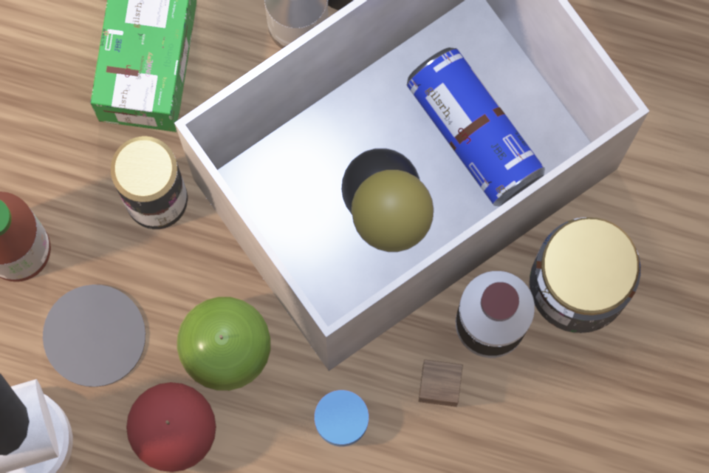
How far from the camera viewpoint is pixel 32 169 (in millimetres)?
2011

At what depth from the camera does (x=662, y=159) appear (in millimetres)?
2013

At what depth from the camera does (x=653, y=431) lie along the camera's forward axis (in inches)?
77.68

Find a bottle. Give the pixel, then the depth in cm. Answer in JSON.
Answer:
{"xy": [494, 314], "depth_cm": 186.0}

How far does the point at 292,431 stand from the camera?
1.973 m

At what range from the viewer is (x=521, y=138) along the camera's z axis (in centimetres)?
197.3

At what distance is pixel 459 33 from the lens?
202.9cm

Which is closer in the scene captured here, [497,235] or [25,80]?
[497,235]

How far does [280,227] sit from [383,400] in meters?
0.170

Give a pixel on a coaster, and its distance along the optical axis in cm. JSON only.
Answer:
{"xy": [94, 335], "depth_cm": 198.2}

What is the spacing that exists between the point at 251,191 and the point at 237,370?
170 millimetres

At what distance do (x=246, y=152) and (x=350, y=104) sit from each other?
9.8 cm

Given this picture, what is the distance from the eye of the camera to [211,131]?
1.870m

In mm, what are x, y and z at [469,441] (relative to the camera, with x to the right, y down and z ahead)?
(96, 171, 1971)

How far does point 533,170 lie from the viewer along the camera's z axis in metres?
1.958

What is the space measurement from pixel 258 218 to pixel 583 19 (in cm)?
32.8

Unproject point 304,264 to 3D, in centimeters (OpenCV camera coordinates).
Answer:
(-4.2, 2.3, 199.4)
